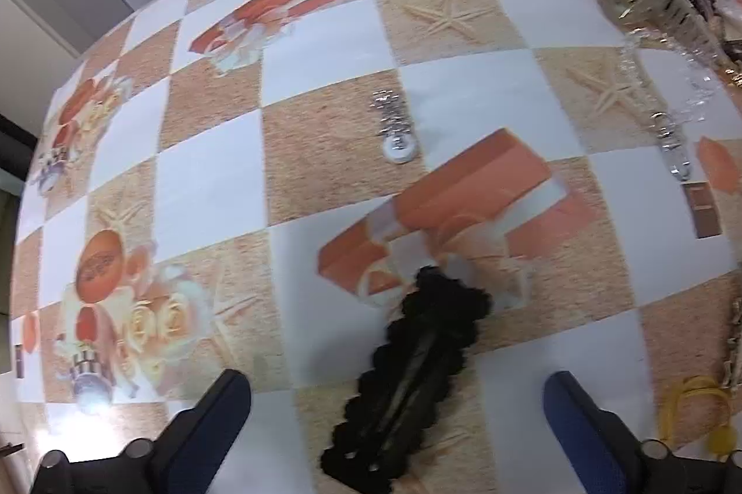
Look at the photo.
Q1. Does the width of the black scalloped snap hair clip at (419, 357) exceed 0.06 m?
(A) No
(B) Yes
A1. (A) No

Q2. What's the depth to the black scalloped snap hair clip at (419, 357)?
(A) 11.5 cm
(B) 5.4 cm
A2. (A) 11.5 cm

